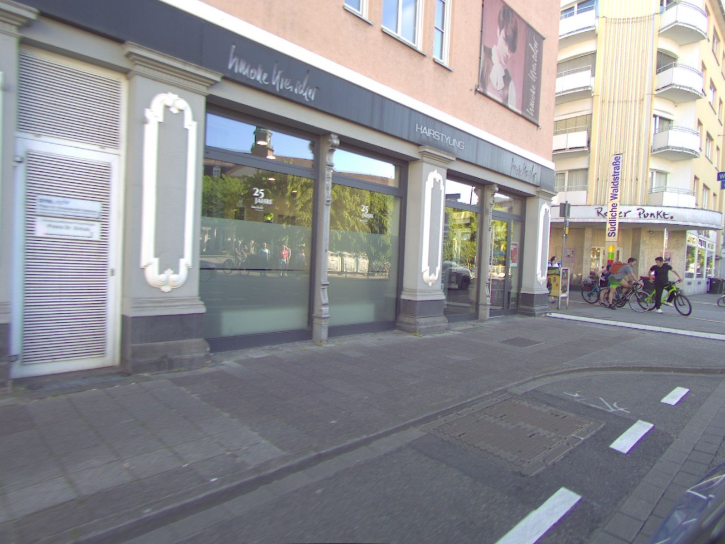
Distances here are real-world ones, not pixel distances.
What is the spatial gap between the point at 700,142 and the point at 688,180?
6.64 feet

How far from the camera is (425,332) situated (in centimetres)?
803

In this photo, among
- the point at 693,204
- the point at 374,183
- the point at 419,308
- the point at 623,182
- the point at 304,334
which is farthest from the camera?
the point at 693,204

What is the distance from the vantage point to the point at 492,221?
10.3 m

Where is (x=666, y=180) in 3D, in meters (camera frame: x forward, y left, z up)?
(26.56, -17.33, 5.03)

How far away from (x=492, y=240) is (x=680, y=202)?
19563mm

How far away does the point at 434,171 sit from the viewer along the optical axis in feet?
26.9

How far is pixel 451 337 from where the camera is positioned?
25.2ft

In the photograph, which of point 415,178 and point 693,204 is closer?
point 415,178

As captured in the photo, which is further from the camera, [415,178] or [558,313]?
[558,313]

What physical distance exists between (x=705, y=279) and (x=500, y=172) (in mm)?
27382

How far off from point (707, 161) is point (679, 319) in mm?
21037

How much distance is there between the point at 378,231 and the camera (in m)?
8.28

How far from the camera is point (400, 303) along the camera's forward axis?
8.33 meters

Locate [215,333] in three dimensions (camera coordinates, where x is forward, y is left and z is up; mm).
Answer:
(5777, 1923, -775)

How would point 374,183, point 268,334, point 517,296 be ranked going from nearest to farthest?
point 268,334
point 374,183
point 517,296

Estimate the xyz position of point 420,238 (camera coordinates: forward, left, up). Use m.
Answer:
(8.14, -1.03, 0.58)

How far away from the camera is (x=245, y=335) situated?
5928 mm

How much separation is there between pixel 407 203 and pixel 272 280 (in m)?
3.14

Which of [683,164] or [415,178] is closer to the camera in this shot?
[415,178]

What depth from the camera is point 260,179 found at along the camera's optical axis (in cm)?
1087

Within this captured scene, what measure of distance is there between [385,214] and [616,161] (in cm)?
1663

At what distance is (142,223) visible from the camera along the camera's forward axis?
114 feet
